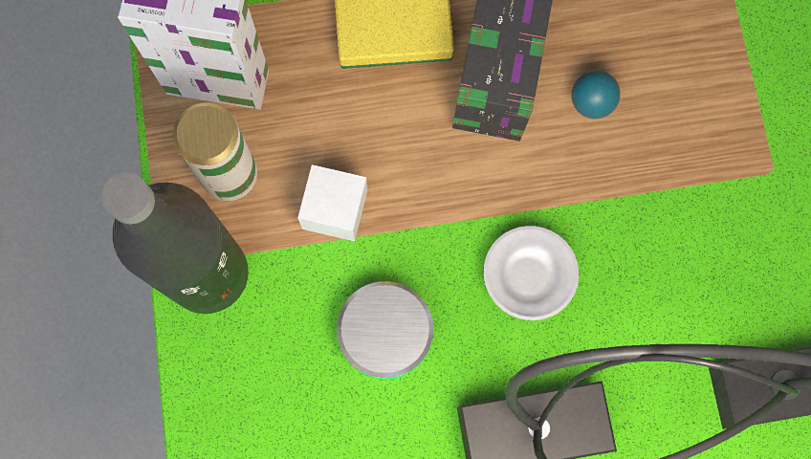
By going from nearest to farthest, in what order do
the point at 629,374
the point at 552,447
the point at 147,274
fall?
the point at 147,274
the point at 552,447
the point at 629,374

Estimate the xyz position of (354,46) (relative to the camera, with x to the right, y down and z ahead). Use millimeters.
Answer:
(-48, -171, 987)

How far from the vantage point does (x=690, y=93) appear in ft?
3.31

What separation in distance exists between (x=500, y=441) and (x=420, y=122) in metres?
0.31

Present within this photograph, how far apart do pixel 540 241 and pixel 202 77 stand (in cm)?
33.7

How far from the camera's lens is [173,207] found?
2.436 feet

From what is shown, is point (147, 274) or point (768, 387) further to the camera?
point (768, 387)

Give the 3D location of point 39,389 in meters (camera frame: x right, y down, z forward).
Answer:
(-0.649, 0.284, 1.879)

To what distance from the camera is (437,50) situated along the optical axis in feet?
3.24

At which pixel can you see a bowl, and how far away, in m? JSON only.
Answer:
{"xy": [531, 273], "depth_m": 0.968}

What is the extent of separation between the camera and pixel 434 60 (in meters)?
1.01

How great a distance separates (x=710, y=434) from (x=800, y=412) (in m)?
0.08

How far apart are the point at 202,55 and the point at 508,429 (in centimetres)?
40.5

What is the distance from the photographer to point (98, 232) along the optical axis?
6.357 feet

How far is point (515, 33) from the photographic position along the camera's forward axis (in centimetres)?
92.0

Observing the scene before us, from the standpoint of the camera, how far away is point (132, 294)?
1915 millimetres

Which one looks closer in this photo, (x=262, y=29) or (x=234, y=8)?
(x=234, y=8)

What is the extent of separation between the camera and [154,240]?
735 mm

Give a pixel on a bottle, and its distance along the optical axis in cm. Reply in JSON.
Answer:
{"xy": [175, 243], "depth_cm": 74.8}
